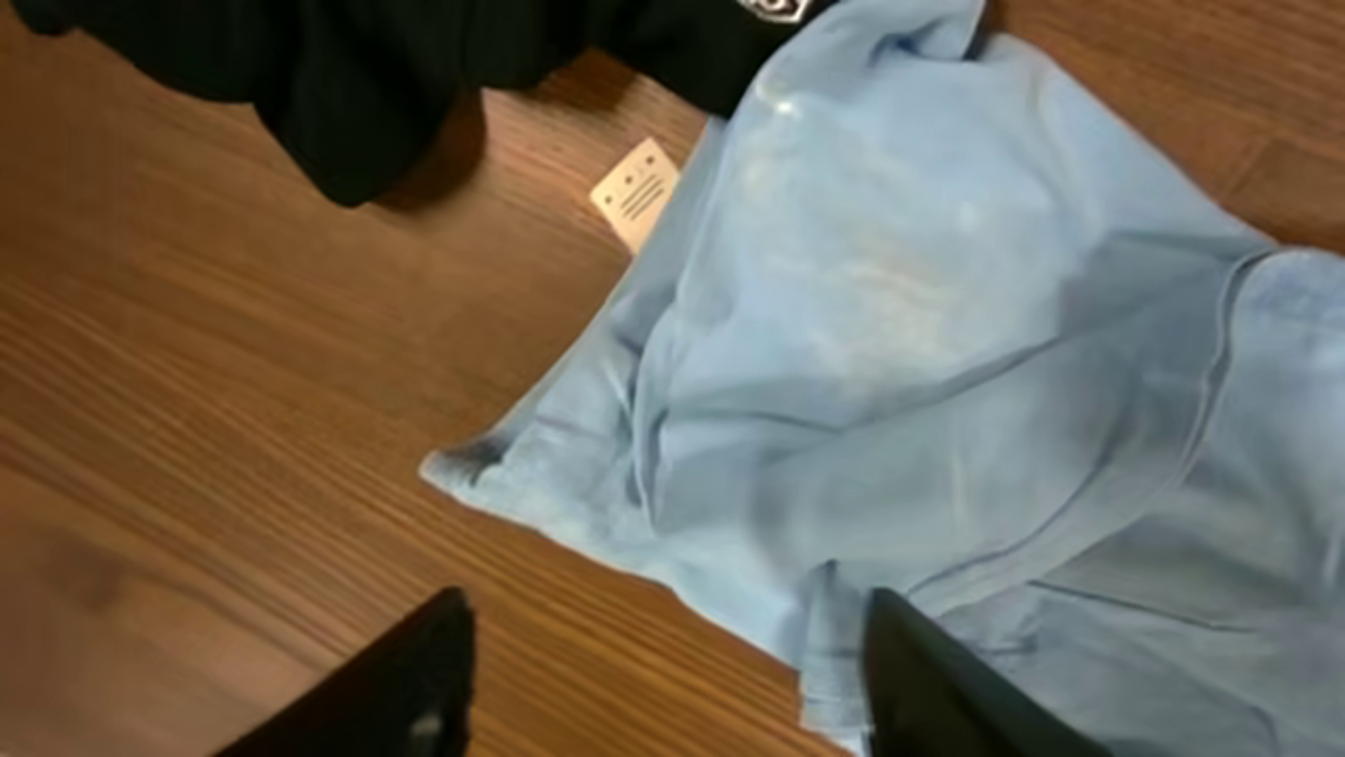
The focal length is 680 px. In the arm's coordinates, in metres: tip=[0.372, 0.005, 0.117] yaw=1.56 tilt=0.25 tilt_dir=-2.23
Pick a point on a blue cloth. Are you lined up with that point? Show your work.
Blue cloth: at (890, 387)
Going straight down, the gripper lands at: (749, 382)
Offset right in the picture ~ 0.040 m
Offset up in the picture ~ 0.001 m
Picture right, in the arm's axes = (cos(yaw), sin(yaw)) = (cos(1.56), sin(1.56)) = (0.011, 1.000)
Picture up, in the arm's axes = (-sin(yaw), cos(yaw)) = (-1.000, 0.011)
Move = offset right * picture right + offset up * picture up = 0.040 * (0.011, 1.000) + 0.001 * (-1.000, 0.011) = (-0.001, 0.040) m
New position = tip + move = (0.372, 0.005) + (-0.001, 0.040) = (0.371, 0.045) m
Distance to move = sqrt((-0.001)**2 + 0.040**2) = 0.040 m
Lined up (within 0.02 m)? 0.040 >= 0.02, so no
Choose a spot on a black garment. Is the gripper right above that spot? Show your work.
Black garment: at (352, 70)
Going straight down, the gripper lands at: (749, 382)
Offset right in the picture ~ -0.106 m
Offset up in the picture ~ 0.084 m
Picture right, in the arm's axes = (cos(yaw), sin(yaw)) = (cos(1.56), sin(1.56)) = (0.011, 1.000)
Picture up, in the arm's axes = (-sin(yaw), cos(yaw)) = (-1.000, 0.011)
Move = offset right * picture right + offset up * picture up = -0.106 * (0.011, 1.000) + 0.084 * (-1.000, 0.011) = (-0.085, -0.105) m
New position = tip + move = (0.372, 0.005) + (-0.085, -0.105) = (0.287, -0.100) m
Distance to move = sqrt((-0.085)**2 + (-0.105)**2) = 0.135 m
Lined up (within 0.02 m)? 0.135 >= 0.02, so no
